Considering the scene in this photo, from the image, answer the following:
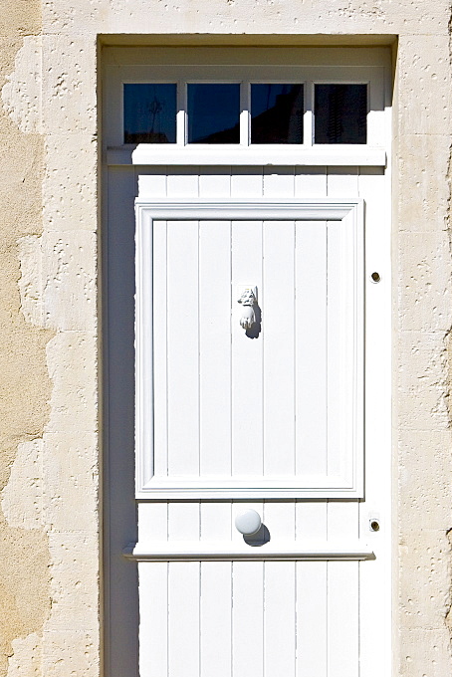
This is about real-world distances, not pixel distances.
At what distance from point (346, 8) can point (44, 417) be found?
5.98ft

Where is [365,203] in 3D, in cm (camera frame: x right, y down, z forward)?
(53, -51, 338)

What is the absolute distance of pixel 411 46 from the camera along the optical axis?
320 cm

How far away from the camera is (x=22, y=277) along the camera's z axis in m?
3.22

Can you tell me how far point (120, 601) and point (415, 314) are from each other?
156 centimetres

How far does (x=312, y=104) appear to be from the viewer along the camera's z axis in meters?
3.39

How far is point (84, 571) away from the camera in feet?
10.4

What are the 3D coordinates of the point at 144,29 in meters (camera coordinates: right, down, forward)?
(-0.29, -1.10, 3.22)

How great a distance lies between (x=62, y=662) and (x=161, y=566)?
0.49 metres

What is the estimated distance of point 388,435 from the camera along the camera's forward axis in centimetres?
334

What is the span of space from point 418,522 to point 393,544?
16cm

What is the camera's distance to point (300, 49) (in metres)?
3.37

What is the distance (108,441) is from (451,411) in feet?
4.23

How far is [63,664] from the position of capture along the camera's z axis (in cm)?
317

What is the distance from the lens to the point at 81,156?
321 centimetres

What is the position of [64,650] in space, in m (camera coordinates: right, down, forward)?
(-0.58, 1.13, 3.17)

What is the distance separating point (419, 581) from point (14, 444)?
155 centimetres

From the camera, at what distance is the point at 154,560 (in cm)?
336
